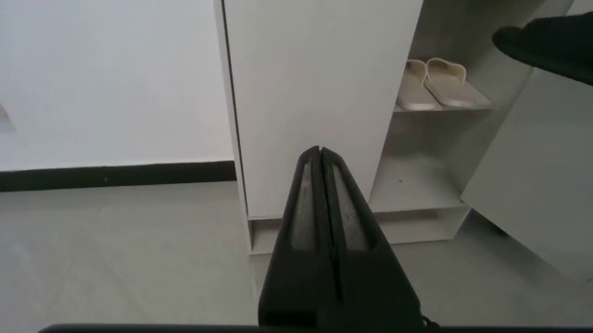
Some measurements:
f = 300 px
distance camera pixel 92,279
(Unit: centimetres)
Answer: 70.8 centimeters
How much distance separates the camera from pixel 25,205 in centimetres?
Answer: 85.0 centimeters
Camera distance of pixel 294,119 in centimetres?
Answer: 48.4 centimeters
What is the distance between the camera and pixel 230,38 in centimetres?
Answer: 38.7 centimeters
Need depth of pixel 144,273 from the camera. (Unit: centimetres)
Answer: 72.5 centimeters
